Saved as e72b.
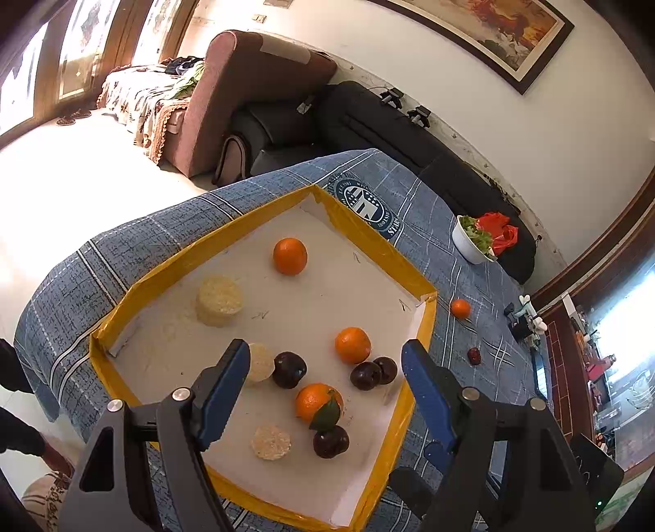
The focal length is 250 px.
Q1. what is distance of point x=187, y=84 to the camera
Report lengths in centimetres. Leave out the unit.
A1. 109.4

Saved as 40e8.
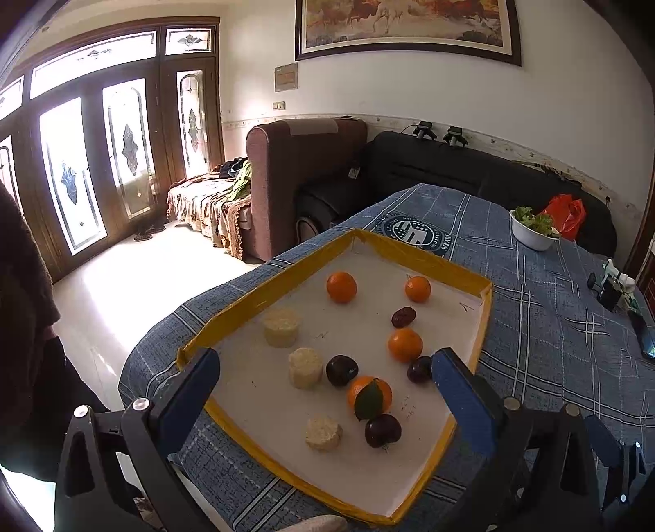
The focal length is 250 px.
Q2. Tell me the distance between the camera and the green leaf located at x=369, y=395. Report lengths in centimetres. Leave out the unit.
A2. 17.3

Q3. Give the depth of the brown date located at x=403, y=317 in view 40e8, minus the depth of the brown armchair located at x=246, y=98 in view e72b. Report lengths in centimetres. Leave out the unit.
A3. -77.6

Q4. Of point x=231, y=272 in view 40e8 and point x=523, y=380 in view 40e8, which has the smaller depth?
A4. point x=523, y=380 in view 40e8

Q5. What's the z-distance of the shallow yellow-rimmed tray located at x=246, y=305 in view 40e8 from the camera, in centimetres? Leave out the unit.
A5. 26.0

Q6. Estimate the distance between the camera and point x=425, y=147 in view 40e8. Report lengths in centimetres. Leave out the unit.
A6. 138.7

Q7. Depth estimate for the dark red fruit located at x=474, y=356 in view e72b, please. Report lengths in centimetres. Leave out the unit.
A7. 33.9

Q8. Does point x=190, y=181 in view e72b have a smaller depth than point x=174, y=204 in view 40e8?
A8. Yes

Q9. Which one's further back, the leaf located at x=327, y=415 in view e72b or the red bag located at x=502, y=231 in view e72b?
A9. red bag

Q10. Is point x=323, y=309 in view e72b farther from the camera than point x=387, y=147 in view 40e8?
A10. No

